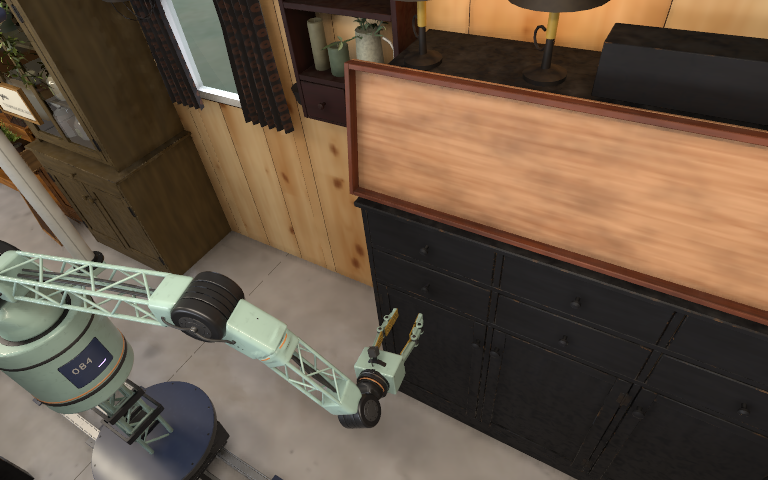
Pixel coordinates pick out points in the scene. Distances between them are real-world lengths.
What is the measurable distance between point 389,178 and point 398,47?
1.330 ft

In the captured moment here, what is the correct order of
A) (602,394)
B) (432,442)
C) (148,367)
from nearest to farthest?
(602,394) < (432,442) < (148,367)

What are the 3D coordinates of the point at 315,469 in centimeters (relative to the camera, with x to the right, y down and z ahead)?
(-29.7, 99.6, 203.7)

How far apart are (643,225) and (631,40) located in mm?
413

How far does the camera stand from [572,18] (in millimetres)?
1281

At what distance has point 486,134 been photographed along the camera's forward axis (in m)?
1.171

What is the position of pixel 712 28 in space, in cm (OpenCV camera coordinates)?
(79.7, -51.3, 113.9)

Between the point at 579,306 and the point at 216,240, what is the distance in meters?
2.476

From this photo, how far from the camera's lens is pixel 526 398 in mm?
1723

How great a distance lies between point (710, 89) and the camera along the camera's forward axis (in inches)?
39.20

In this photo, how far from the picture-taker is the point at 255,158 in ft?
8.183

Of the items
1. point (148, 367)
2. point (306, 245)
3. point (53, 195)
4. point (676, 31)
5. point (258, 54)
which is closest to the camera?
point (676, 31)

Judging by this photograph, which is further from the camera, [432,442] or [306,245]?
[306,245]

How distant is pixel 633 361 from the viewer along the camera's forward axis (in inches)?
51.11

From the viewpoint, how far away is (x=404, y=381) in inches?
84.57

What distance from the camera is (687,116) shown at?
103.7 centimetres

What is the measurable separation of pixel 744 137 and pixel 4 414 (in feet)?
10.331

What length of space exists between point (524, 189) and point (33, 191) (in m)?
1.293

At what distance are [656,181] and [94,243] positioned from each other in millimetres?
3390

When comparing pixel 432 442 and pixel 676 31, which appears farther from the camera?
pixel 432 442

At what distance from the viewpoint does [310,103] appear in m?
1.779

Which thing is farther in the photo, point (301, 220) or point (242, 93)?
point (301, 220)

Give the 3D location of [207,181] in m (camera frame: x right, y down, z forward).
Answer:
(-1.081, -0.358, 2.876)
